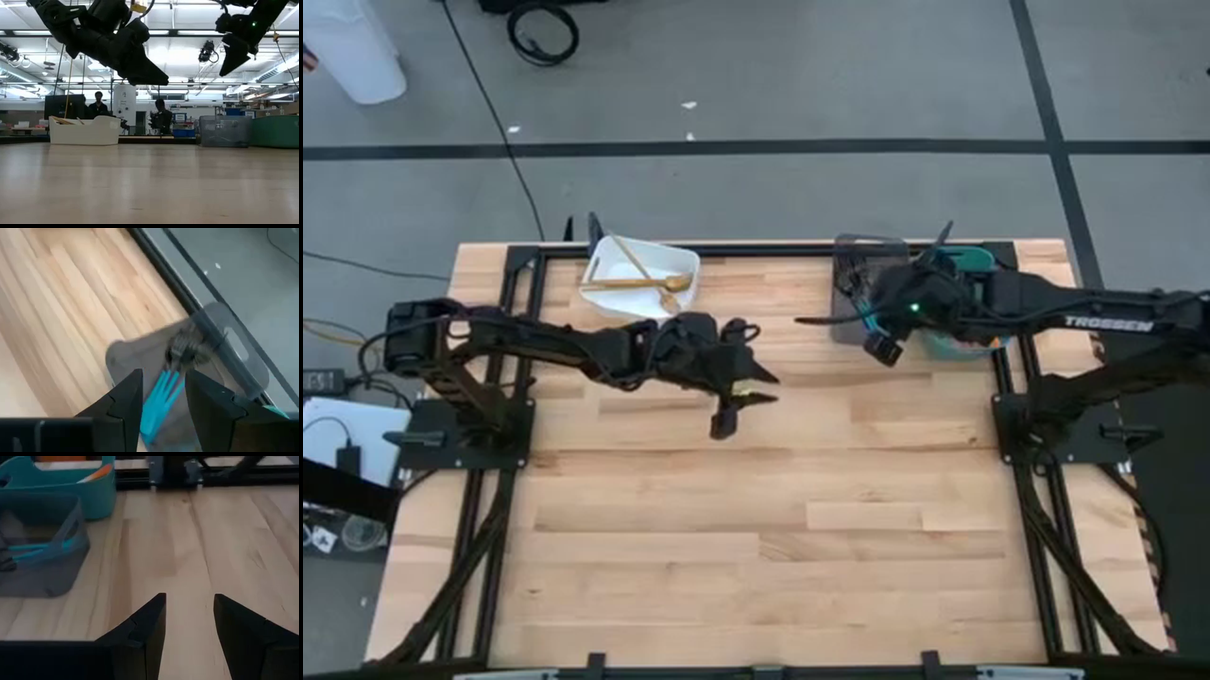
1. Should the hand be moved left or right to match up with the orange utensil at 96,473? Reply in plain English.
I'd say left.
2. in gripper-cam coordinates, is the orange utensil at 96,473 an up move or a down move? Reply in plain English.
Direction: up.
